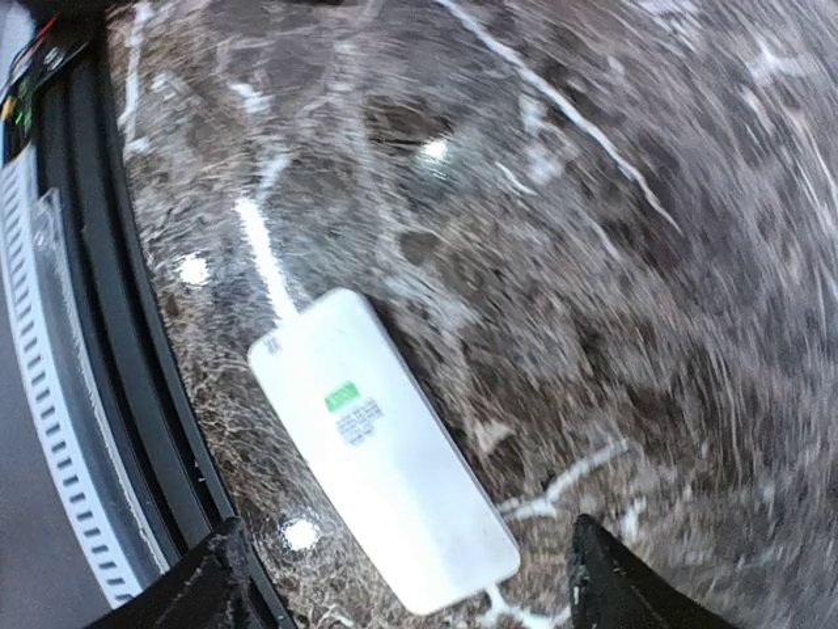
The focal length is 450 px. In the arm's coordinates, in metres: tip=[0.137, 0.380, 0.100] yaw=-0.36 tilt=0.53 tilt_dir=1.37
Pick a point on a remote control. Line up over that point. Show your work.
Remote control: pixel (381, 452)
Spot straight below the gripper: (426, 464)
Offset right in the picture ≈ -0.018 m
Offset up in the picture ≈ 0.004 m
Picture right, in the arm's axes = (cos(yaw), sin(yaw)) = (cos(-0.36), sin(-0.36)) = (0.936, -0.352)
Picture up, in the arm's axes = (-sin(yaw), cos(yaw)) = (0.352, 0.936)
Move = offset right × picture right + offset up × picture up = -0.018 × (0.936, -0.352) + 0.004 × (0.352, 0.936) = (-0.015, 0.010) m
Goal = tip + move = (0.137, 0.380) + (-0.015, 0.010) = (0.122, 0.390) m
Length of the move = √((-0.015)² + 0.010²) = 0.018 m
Lined up to begin with (within 0.02 m)? 0.018 < 0.02, so yes
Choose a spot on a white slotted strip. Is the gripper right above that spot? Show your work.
White slotted strip: pixel (53, 395)
Spot straight below the gripper: (426, 464)
Offset right in the picture ≈ -0.219 m
Offset up in the picture ≈ 0.014 m
Picture right, in the arm's axes = (cos(yaw), sin(yaw)) = (cos(-0.36), sin(-0.36)) = (0.936, -0.352)
Picture up, in the arm's axes = (-sin(yaw), cos(yaw)) = (0.352, 0.936)
Move = offset right × picture right + offset up × picture up = -0.219 × (0.936, -0.352) + 0.014 × (0.352, 0.936) = (-0.200, 0.090) m
Goal = tip + move = (0.137, 0.380) + (-0.200, 0.090) = (-0.063, 0.470) m
Length of the move = √((-0.200)² + 0.090²) = 0.219 m
Lined up (within 0.02 m)? 0.219 ≥ 0.02, so no
